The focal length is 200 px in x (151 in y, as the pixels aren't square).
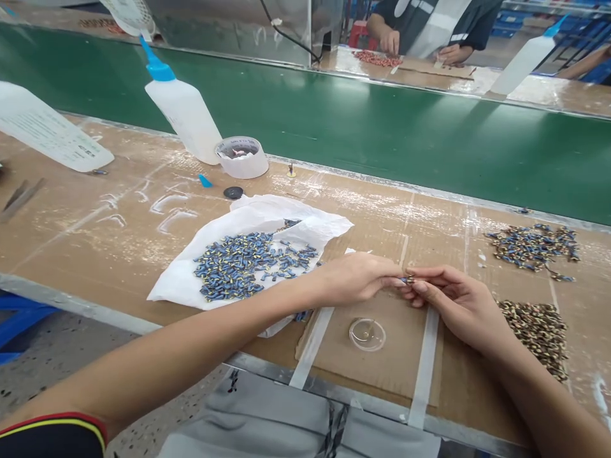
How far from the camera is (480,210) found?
347 mm

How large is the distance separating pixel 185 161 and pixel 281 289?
40.0 cm

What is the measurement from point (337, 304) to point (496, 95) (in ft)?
3.35

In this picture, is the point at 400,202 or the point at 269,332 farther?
the point at 400,202

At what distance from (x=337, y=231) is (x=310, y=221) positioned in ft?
0.15

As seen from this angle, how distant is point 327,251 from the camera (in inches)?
12.13

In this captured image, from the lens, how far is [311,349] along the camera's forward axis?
23.6cm

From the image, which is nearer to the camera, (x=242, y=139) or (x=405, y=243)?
(x=405, y=243)

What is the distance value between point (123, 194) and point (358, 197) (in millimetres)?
415

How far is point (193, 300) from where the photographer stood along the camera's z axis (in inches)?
10.30

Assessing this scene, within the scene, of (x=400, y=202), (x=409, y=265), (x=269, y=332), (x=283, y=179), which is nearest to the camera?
(x=269, y=332)

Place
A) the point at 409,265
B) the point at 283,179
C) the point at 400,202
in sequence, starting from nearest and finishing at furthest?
the point at 409,265 < the point at 400,202 < the point at 283,179

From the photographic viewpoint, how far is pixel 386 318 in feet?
0.82

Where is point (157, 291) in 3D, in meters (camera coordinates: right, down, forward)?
(-0.178, 0.100, 0.264)

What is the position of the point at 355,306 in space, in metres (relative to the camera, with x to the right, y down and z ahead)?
(0.067, 0.135, 0.261)

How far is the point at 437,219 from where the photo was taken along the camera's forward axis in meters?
0.34

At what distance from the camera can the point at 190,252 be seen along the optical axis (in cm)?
29.9

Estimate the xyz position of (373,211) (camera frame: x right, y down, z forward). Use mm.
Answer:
(121, -41, 347)

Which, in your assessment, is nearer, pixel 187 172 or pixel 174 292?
pixel 174 292

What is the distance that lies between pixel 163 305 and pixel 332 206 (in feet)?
1.00

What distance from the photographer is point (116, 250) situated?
0.32 metres

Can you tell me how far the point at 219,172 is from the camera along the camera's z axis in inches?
16.02

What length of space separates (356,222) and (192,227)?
266 mm
